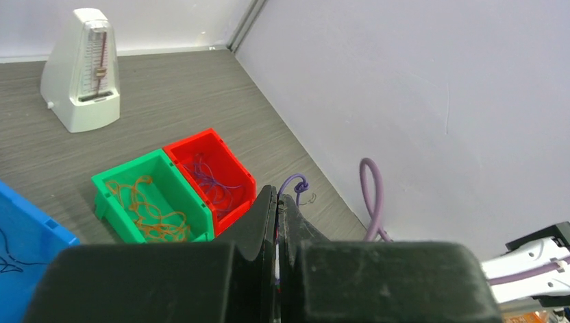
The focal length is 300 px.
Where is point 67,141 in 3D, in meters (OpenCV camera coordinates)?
(-0.371, -0.034, 0.497)

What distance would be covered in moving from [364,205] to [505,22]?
51.4cm

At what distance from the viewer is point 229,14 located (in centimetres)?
82.6

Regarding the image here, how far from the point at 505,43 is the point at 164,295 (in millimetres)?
732

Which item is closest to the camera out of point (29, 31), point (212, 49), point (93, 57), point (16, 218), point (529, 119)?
point (16, 218)

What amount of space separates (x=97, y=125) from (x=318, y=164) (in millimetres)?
550

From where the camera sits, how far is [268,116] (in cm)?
84.2

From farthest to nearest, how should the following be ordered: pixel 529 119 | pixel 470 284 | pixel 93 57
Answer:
pixel 529 119, pixel 93 57, pixel 470 284

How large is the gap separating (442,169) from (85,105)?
748 mm

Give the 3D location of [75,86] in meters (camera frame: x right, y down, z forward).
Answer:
(-0.332, -0.119, 0.461)

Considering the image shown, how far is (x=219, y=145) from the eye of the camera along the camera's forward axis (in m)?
0.588

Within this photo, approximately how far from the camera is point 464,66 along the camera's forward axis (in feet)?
2.022

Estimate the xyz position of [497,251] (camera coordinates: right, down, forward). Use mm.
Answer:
(501, 211, 692)

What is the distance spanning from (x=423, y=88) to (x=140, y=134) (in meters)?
0.620

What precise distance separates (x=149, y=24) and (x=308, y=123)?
18.76 inches

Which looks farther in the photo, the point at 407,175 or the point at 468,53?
the point at 407,175

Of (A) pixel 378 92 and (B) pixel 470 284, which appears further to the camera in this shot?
(A) pixel 378 92

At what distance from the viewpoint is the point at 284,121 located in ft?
2.866

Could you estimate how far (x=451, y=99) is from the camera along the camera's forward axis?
0.648 m

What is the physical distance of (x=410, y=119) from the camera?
0.713 meters

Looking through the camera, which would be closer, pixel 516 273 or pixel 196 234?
pixel 516 273

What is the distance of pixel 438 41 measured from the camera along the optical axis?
24.74 inches

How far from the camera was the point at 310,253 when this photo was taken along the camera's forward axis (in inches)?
1.38
